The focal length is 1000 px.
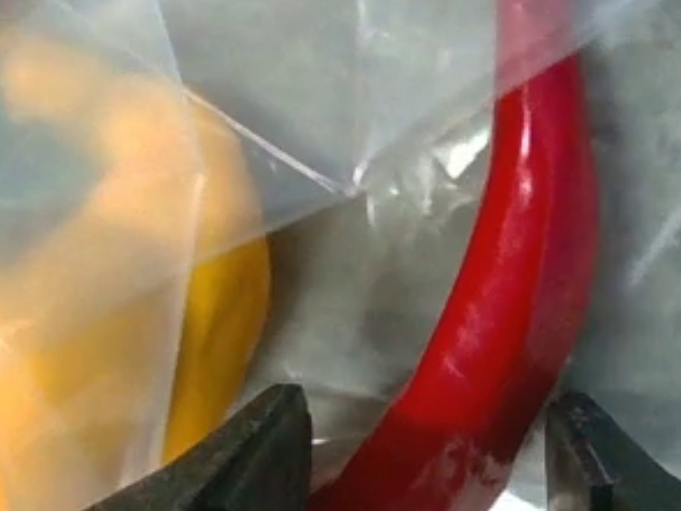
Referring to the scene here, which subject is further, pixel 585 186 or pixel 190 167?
pixel 190 167

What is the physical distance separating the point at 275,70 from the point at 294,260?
31 mm

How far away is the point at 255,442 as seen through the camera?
4.69 inches

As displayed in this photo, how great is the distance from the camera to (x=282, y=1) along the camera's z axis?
0.471 ft

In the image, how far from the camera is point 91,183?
0.513ft

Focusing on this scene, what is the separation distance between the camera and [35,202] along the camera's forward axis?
15.8 centimetres

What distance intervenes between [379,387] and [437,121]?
0.157 ft

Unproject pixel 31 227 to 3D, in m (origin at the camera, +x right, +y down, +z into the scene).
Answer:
(-0.045, -0.004, 0.155)

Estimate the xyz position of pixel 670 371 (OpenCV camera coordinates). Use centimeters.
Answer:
(4.7, 1.6, 13.7)

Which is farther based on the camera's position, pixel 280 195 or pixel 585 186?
pixel 280 195

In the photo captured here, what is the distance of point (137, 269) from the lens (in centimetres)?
14.8

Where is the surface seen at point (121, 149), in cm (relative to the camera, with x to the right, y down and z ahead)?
(-3.2, -1.6, 15.6)

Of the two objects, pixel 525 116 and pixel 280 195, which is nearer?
pixel 525 116

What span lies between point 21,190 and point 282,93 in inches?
1.74

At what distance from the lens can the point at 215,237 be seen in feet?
0.49

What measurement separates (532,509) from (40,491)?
7.5cm

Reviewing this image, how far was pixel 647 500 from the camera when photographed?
9.4 cm

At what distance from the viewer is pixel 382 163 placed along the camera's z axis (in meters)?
0.15

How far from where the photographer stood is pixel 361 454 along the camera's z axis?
145 mm

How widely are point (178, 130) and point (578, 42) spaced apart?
62mm

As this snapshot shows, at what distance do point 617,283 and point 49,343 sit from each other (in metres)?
0.08
